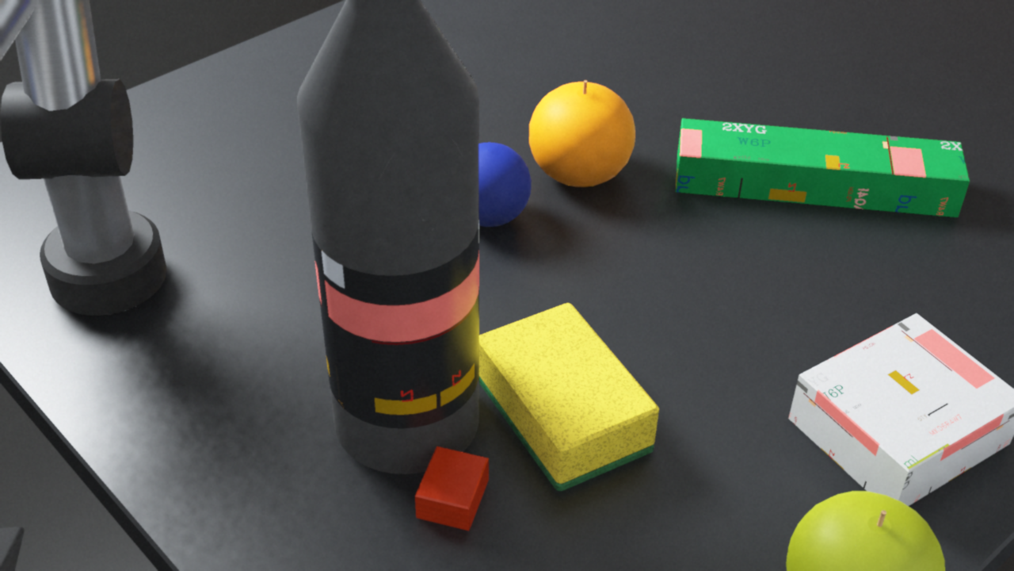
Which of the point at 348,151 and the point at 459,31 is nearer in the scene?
the point at 348,151

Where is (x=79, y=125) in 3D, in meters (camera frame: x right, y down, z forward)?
(-0.252, -0.094, 0.749)

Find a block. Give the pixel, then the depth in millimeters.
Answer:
[451,488], 706 millimeters

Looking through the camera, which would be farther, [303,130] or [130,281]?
[130,281]

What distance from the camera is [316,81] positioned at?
23.38 inches

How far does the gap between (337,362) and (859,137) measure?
45.2cm

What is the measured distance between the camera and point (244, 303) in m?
0.85

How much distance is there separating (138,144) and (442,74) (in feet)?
1.52

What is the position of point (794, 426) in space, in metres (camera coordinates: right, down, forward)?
(0.175, 0.085, 0.772)

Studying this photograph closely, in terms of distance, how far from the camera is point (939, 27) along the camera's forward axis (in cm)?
112.1

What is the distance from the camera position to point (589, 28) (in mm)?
1112

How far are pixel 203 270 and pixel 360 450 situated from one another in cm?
21.0

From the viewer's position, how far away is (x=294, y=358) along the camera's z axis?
808mm

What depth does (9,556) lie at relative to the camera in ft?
1.75

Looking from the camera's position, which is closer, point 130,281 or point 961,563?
point 961,563

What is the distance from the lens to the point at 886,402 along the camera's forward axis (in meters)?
0.73

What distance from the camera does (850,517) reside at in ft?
2.08

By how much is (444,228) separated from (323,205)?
0.06 metres
